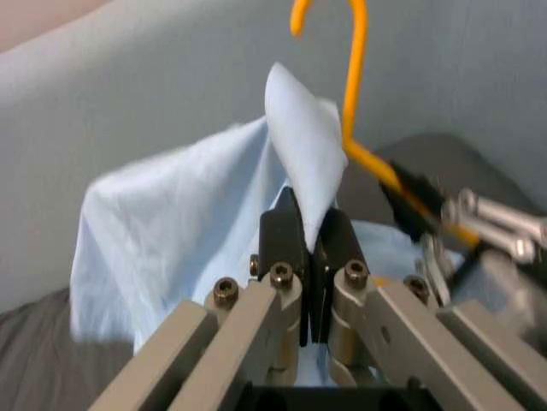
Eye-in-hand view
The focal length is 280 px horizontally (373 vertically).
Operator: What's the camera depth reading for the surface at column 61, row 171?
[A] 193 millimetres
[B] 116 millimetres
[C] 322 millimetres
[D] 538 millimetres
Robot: [D]
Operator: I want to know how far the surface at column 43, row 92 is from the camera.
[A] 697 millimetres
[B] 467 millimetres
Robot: [B]
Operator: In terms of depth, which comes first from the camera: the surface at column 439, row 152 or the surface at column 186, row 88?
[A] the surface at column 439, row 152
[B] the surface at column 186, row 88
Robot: [B]
